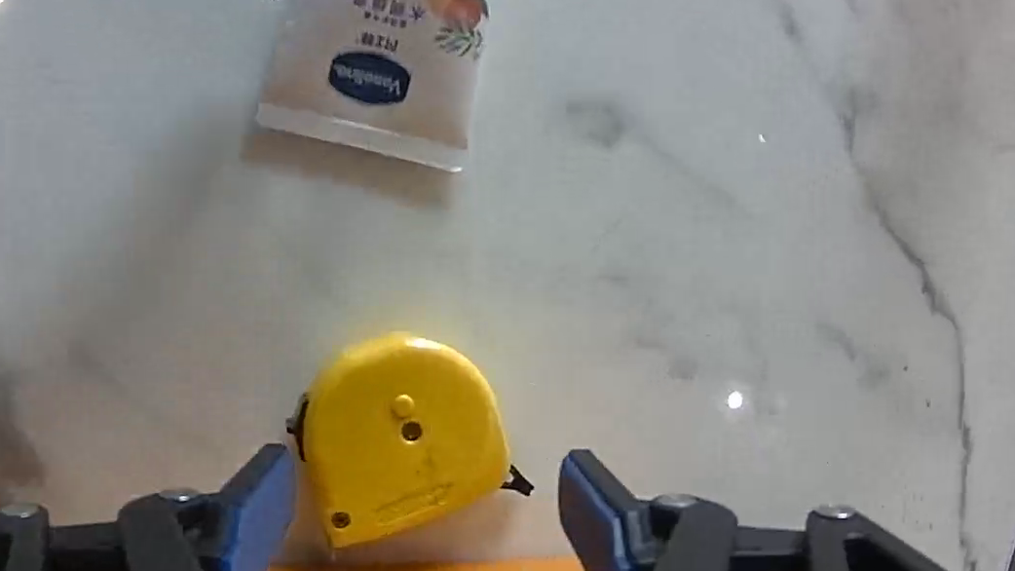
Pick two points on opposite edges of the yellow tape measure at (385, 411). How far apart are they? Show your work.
Actual size ≈ 5.1 cm
Edge pixels: (364, 342), (421, 526)
Apparent size = √((421 - 364)² + (526 - 342)²) = 193 px
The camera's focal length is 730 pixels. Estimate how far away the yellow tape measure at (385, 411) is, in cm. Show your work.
Distance from the camera = focal length · actual size / apparent size = 730 · 5.1 / 193 = 19.3 cm
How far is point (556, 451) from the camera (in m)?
0.212
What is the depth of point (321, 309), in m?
0.197
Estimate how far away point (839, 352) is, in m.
0.233
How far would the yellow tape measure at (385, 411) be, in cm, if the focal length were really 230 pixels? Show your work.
Distance from the camera = focal length · actual size / apparent size = 230 · 5.1 / 193 = 6.1 cm
